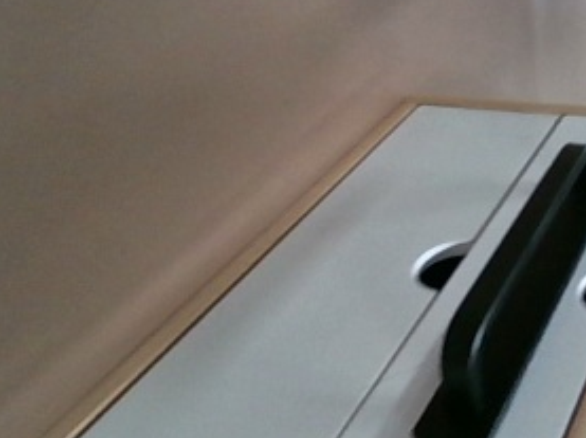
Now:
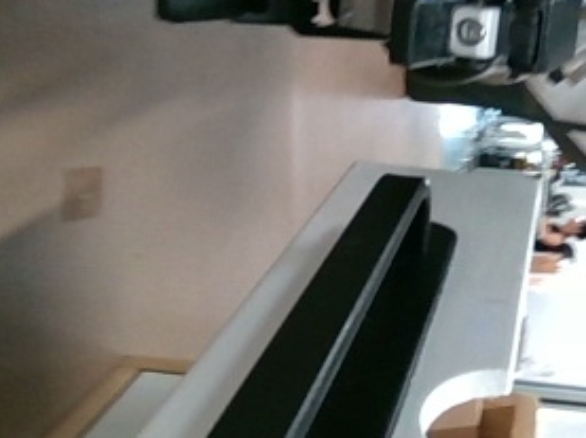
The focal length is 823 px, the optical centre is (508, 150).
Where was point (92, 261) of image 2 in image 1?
[374, 16]
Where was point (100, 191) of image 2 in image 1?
out of view
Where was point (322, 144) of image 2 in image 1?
out of view
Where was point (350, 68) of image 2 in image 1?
out of view
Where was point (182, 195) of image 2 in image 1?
out of view
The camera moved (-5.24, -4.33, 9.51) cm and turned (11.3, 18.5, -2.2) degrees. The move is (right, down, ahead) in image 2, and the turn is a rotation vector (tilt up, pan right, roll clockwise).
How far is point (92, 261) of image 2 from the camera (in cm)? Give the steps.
Same point in image 1: (374, 16)
Lens distortion: small
Corrected for the turn = (374, 16) rotated by (-11.3, -18.5, 2.2) degrees = (81, 164)
Shift in y = 164 - 261 = -97 px
Pixels from centre = 164 - 150 = 14 px
Depth = (focal length * move down - pixels from centre * move ahead) / shift = (823 * (-4.33) - 14 * 9.51) / (-97) = (-3563.59 - 133.14) / (-97) = -3696.73 / (-97) = 38.1 cm
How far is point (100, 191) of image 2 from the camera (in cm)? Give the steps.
Same point in image 1: out of view, so can't triangulate
Depth by eye: about 37.9 cm
